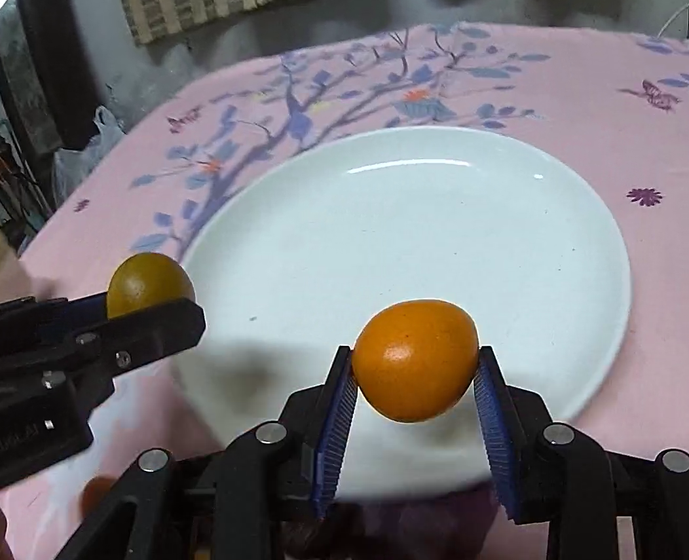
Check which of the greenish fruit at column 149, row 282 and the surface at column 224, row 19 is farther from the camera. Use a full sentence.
As for the greenish fruit at column 149, row 282 and the surface at column 224, row 19, the farther away is the surface at column 224, row 19.
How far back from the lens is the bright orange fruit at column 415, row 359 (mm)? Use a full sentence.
The range from the camera to the bright orange fruit at column 415, row 359 is 100 millimeters.
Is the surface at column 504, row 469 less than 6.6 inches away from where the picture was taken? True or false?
true
